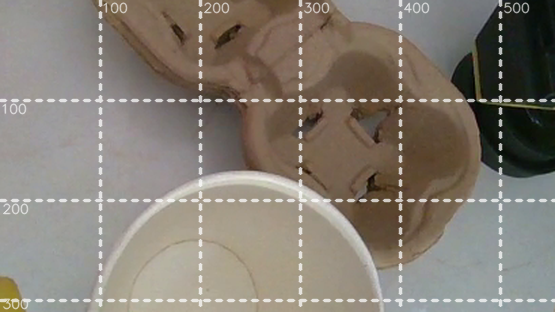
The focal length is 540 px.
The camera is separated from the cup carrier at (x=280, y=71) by 0.243m.
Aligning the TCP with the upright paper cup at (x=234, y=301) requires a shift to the left.
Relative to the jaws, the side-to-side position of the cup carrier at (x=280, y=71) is 0.003m left.
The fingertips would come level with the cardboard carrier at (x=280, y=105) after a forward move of 0.150m.
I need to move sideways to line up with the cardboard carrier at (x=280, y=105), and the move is 0.003m left.
